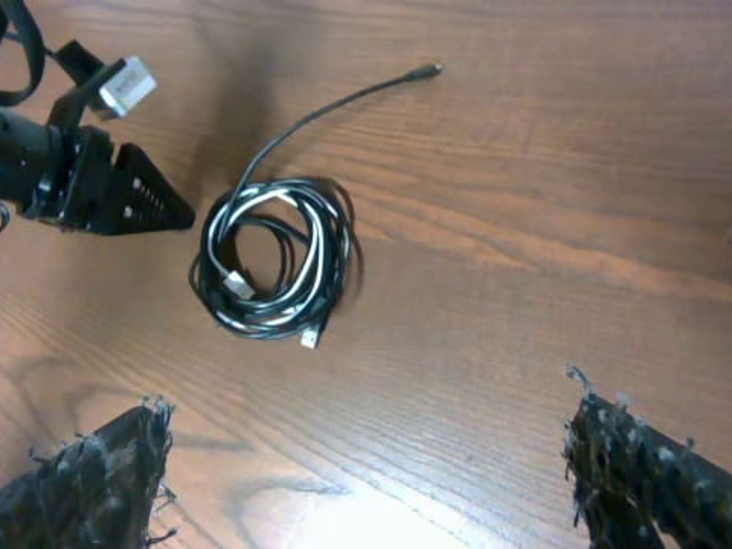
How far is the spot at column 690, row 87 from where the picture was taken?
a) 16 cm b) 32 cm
b
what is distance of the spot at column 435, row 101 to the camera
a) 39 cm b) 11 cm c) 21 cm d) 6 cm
a
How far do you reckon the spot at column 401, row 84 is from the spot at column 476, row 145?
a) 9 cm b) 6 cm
a
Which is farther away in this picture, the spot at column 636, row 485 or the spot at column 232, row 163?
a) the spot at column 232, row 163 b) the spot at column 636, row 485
a
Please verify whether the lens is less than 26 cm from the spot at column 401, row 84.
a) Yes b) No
b
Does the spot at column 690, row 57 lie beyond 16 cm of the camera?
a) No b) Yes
b
